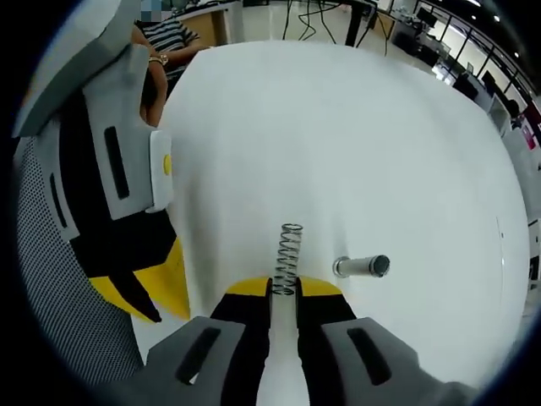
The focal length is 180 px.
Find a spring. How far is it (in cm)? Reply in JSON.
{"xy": [284, 279], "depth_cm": 12.1}
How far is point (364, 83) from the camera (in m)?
0.218
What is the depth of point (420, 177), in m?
0.156
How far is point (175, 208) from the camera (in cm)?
14.4
